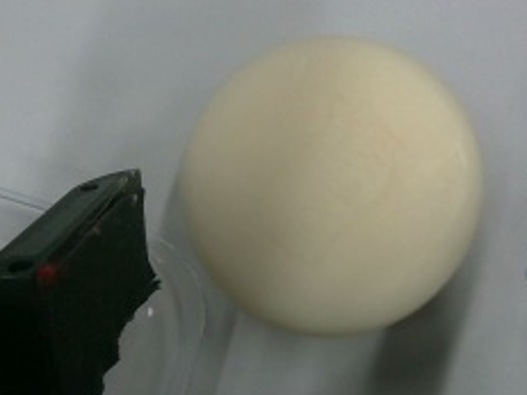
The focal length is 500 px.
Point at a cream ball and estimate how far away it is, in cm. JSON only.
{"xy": [331, 183], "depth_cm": 10.0}
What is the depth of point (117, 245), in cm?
8.2
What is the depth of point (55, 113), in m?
0.147
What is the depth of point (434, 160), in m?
0.099
